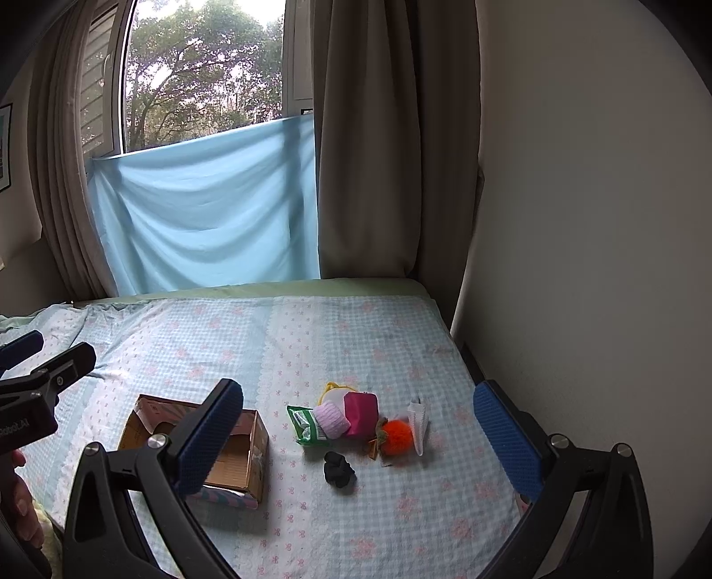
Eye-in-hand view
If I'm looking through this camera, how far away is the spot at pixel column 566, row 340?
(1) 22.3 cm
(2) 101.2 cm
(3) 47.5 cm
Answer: (3)
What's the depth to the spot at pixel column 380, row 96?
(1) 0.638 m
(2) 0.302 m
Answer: (1)
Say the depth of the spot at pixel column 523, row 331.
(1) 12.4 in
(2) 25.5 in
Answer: (2)
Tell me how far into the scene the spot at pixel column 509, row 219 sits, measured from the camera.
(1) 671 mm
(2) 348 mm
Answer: (1)
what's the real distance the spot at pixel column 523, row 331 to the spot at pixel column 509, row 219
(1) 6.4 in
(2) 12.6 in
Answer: (2)
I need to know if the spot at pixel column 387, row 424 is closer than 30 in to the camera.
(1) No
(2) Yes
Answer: (2)
